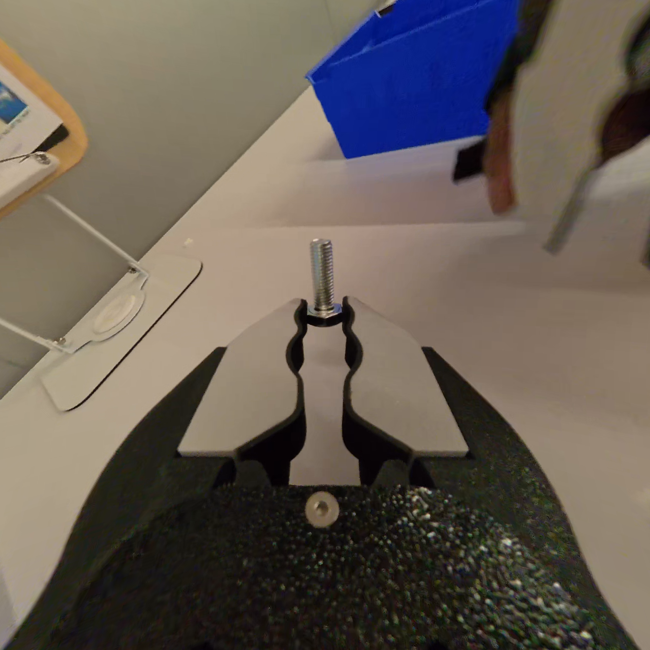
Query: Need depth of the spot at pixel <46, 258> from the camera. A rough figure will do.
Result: approx. 15 inches
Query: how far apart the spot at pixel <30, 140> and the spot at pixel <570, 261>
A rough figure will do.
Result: approx. 20 inches
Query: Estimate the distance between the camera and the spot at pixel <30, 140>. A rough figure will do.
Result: approx. 11 inches
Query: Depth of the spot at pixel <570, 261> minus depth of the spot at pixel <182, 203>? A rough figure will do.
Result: approx. -14 inches
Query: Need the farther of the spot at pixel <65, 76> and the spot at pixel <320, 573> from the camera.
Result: the spot at pixel <65, 76>
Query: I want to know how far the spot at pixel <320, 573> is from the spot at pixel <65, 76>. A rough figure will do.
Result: approx. 24 inches
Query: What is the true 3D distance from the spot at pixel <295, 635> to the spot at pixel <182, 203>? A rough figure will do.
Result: approx. 24 inches
